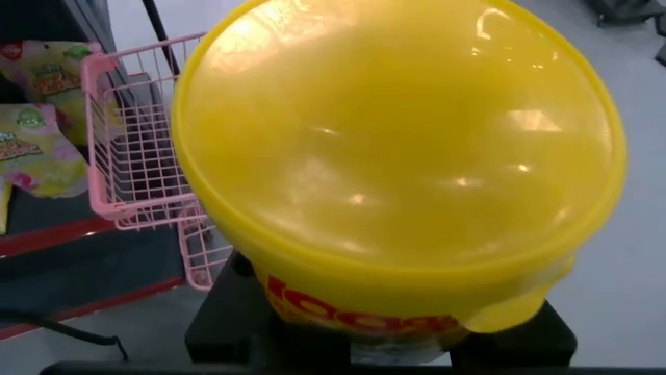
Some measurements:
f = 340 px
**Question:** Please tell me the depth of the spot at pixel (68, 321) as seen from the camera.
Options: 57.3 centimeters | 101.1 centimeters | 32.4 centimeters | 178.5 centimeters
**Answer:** 101.1 centimeters

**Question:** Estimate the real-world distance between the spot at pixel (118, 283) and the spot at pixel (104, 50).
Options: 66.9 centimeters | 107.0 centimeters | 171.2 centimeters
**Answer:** 66.9 centimeters

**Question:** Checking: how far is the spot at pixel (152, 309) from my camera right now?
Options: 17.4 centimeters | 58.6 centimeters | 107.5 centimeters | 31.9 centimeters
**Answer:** 107.5 centimeters

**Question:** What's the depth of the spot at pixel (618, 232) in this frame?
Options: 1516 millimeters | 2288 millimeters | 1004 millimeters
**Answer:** 1516 millimeters

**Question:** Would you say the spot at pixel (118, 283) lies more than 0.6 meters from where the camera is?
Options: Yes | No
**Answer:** Yes

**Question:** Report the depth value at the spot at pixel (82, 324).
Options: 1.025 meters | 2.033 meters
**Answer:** 1.025 meters

